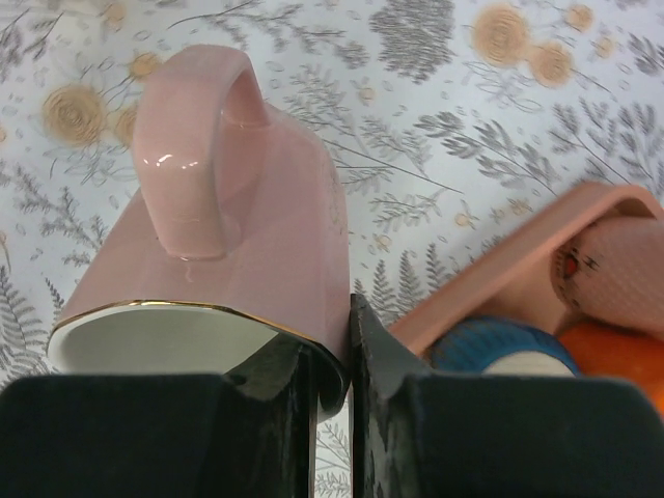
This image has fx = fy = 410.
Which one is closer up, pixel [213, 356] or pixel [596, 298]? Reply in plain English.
It's pixel [213, 356].
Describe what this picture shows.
A dark gripper holds a pink mug with a gold rim above a white surface with a leaf and flower pattern, beside an orange-pink container with colourful items in it.
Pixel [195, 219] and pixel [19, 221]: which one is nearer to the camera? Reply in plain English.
Pixel [195, 219], I think.
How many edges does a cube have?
A cube has twelve edges.
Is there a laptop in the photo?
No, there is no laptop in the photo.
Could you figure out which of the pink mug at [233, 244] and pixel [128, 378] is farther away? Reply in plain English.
It's the pink mug at [233, 244].
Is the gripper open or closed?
Closed on the rim of a mug.
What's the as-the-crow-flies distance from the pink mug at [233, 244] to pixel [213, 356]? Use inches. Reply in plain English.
Roughly 2.3 inches in a straight line.
